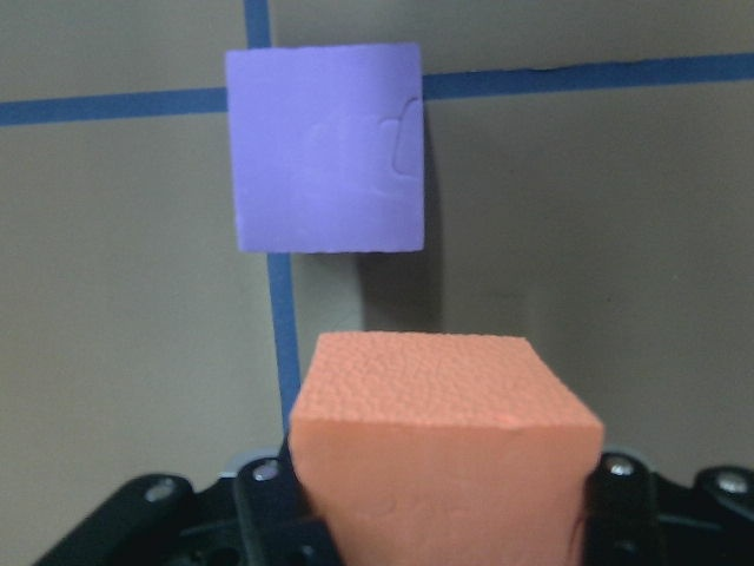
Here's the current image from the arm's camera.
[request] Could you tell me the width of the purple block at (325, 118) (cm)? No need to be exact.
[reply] 6 centimeters
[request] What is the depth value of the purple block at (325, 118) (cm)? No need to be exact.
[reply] 17 centimeters
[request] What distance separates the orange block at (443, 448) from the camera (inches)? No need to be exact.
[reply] 4 inches
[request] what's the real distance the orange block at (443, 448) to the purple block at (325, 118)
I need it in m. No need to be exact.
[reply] 0.11 meters
